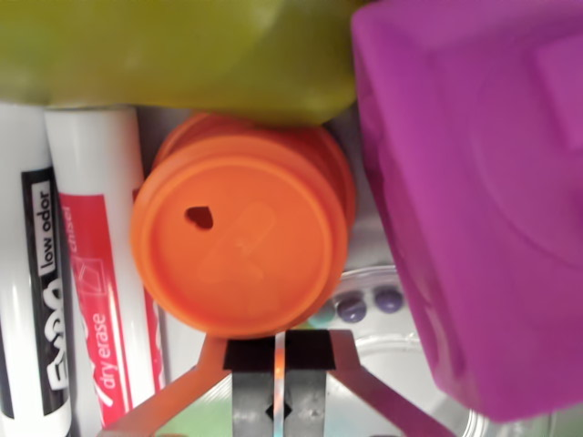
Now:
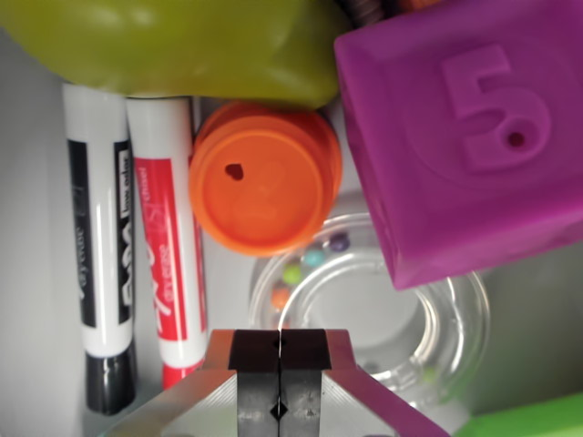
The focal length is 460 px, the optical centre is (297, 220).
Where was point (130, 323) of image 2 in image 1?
[62, 414]
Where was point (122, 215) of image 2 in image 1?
[41, 271]
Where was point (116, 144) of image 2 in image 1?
[26, 173]
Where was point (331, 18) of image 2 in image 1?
out of view
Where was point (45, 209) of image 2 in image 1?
out of view
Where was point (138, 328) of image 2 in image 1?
[75, 415]
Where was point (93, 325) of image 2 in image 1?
[11, 416]
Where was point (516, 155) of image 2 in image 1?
out of view
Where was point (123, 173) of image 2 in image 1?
[40, 214]
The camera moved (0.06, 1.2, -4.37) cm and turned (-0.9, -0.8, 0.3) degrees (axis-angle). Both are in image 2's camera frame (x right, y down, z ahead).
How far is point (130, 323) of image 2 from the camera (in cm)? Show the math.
Match in image 1: (62, 414)
Lens distortion: small
Without the rotation = (62, 414) rotated by (0.9, 0.8, -0.3) degrees = (73, 405)
Shift in y = 405 − 323 = 82 px
Pixels from centre = 405 − 220 = 185 px
Depth = (focal length × move down − pixels from centre × move ahead) / shift = (460 × 1.2 − 185 × (-4.37)) / 82 = (552 − (-808.45)) / 82 = 1360.45 / 82 = 16.6 cm
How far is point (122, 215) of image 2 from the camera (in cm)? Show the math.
Match in image 1: (41, 271)
Lens distortion: small
Without the rotation = (41, 271) rotated by (0.9, 0.8, -0.3) degrees = (50, 265)
Shift in x = 50 − 122 = -72 px
Pixels from centre = 50 − 297 = -247 px
Depth = (focal length × move right − pixels from centre × move ahead) / shift = (460 × 0.06 − (-247) × (-4.37)) / (-72) = (27.6 − 1079.39) / (-72) = -1051.79 / (-72) = 14.6 cm
